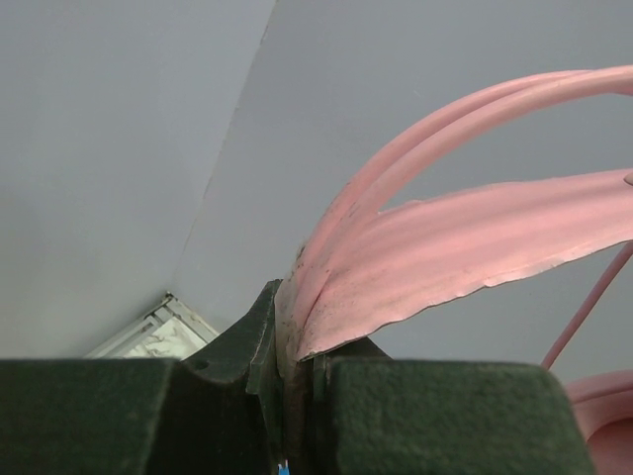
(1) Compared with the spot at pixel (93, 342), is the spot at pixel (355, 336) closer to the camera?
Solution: yes
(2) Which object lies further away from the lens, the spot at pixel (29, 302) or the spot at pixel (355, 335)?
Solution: spot at pixel (29, 302)
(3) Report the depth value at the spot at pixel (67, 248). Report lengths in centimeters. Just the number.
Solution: 43.0
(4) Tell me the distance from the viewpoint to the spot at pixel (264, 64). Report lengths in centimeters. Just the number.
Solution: 48.5
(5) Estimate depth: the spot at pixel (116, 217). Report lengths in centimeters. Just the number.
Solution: 46.9
